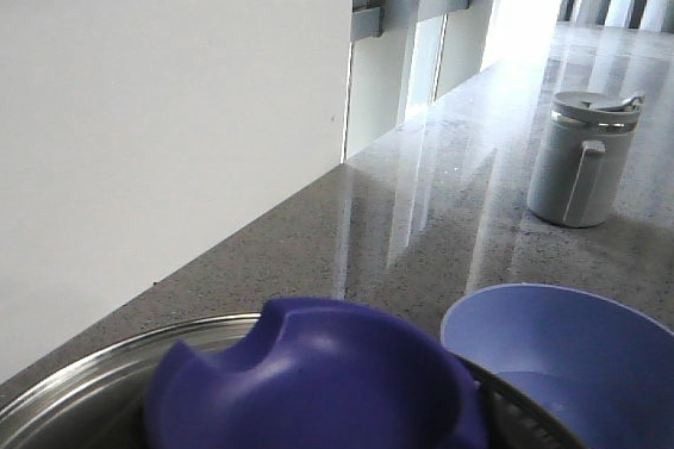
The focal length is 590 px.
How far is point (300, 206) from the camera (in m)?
0.627
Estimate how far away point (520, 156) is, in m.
0.805
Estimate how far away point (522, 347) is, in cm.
39.8
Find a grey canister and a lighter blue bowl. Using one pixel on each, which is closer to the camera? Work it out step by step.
Grey canister: pixel (590, 125), depth: about 57.4 cm
Lighter blue bowl: pixel (609, 369), depth: about 37.9 cm
Compare the depths: 37.9 < 57.4
Answer: lighter blue bowl
